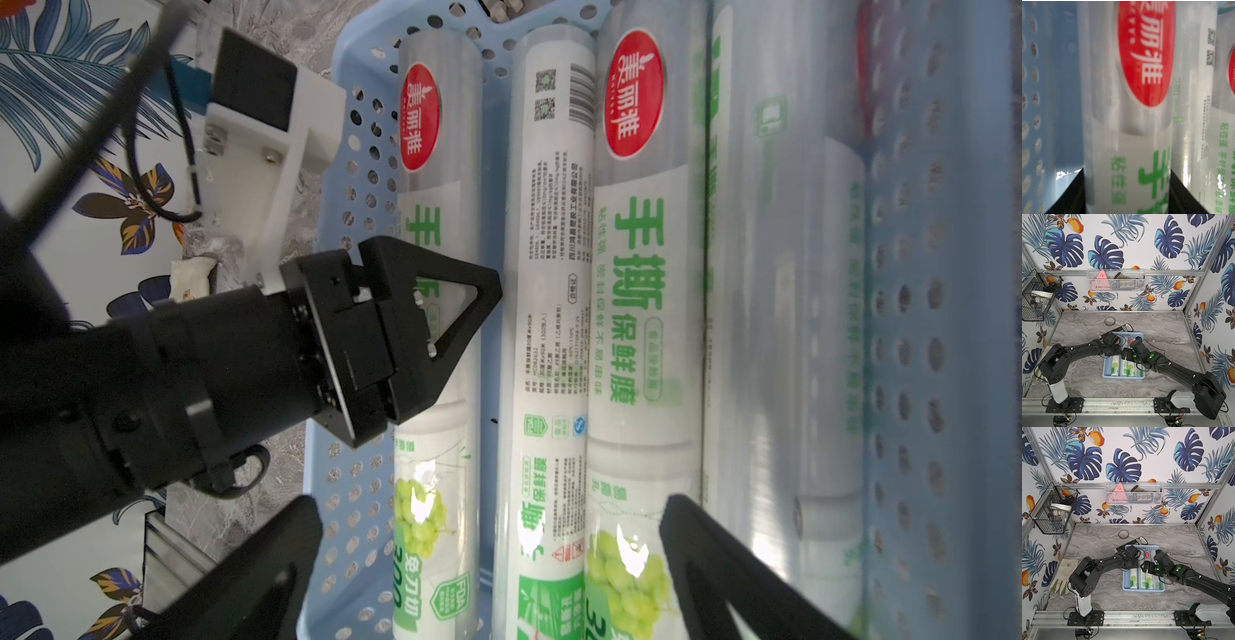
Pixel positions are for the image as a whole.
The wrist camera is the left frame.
measured depth of the basket at (358, 493) (millimeters): 230
sideways alignment to the basket at (358, 493) (millimeters): 91 left
